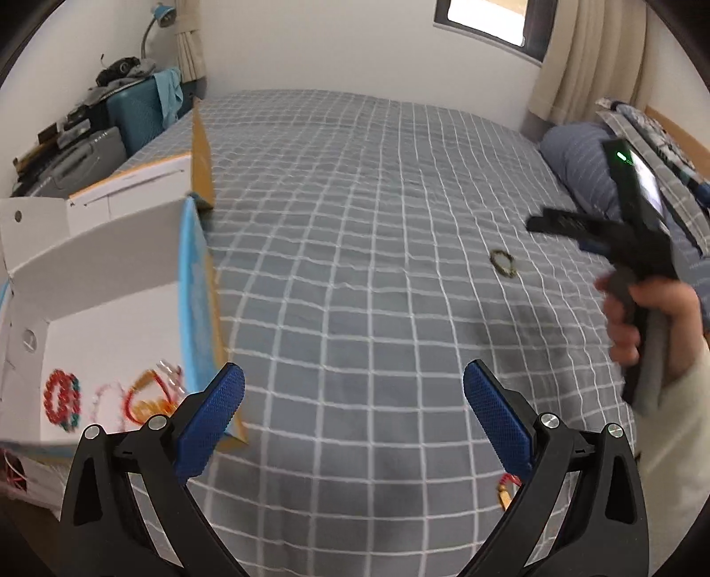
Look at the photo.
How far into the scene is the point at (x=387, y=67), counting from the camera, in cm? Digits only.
81.1
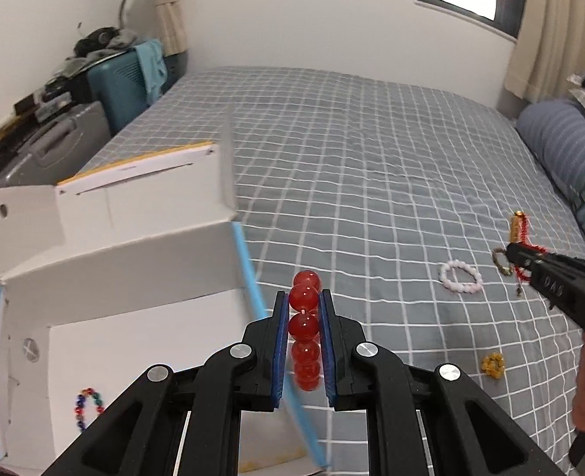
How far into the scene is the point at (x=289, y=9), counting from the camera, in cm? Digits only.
78.9
